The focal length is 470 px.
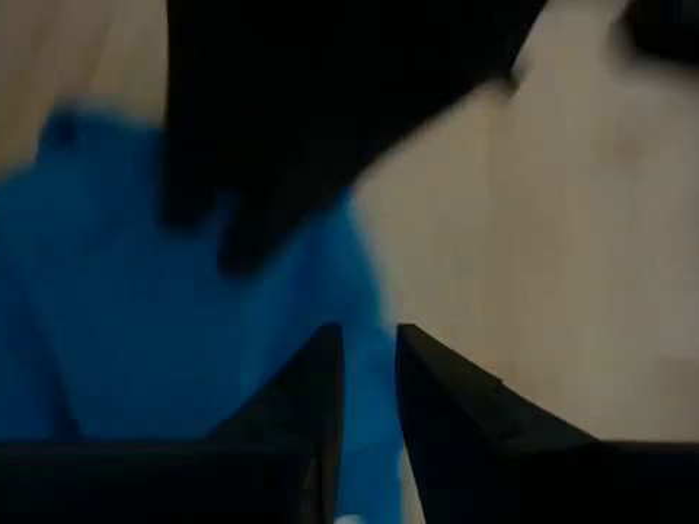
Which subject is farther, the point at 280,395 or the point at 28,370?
the point at 28,370

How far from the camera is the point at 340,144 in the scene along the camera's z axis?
0.369 feet

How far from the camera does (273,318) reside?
192 mm

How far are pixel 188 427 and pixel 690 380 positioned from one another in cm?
24.2

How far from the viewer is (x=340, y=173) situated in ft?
0.389

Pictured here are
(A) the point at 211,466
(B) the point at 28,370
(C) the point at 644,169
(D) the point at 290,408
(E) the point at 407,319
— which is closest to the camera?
(A) the point at 211,466

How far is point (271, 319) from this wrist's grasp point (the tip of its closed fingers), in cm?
9.1

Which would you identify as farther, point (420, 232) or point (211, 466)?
point (420, 232)

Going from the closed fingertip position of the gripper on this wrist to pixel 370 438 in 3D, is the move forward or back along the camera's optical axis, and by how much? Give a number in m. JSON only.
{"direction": "forward", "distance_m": 0.078}

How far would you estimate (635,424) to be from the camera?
22.4 centimetres

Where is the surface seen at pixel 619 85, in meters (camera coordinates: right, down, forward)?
(0.171, -0.112, 0.302)

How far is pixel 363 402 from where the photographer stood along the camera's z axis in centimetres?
19.0

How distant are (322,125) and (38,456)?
0.289 ft

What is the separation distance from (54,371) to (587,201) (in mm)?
269

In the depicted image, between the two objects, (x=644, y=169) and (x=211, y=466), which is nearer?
(x=211, y=466)

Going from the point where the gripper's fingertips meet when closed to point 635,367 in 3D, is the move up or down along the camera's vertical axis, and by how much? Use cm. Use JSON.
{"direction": "down", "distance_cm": 3.2}

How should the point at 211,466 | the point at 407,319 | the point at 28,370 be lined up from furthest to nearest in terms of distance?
1. the point at 407,319
2. the point at 28,370
3. the point at 211,466

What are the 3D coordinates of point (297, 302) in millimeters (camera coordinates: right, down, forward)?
(-22, 17, 197)

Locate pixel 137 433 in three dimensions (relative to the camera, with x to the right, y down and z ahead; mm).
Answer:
(-77, 62, 168)

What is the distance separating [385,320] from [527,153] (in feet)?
0.437

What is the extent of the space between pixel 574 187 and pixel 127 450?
276 millimetres

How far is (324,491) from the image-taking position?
6.1 cm

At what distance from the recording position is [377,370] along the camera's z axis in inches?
7.69

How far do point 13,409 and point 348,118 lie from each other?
0.518 ft

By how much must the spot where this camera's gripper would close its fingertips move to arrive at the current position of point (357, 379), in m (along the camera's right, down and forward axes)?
(-0.004, 0.027, 0.082)

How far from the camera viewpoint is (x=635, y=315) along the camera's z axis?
0.246 meters

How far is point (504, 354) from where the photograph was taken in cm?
22.1
